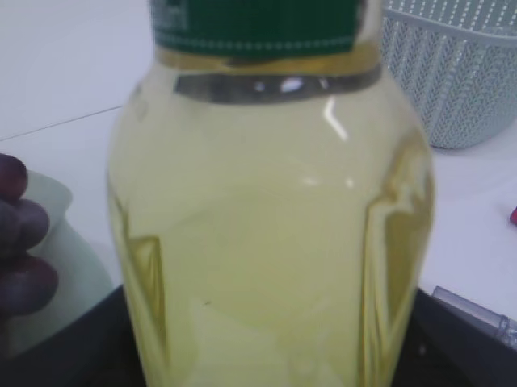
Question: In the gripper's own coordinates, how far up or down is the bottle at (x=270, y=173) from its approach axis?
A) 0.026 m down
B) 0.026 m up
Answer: A

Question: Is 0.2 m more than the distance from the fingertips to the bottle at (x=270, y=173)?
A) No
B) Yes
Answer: B

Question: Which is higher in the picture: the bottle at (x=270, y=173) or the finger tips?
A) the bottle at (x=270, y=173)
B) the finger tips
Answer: A

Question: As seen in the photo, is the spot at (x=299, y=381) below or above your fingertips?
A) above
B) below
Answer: B

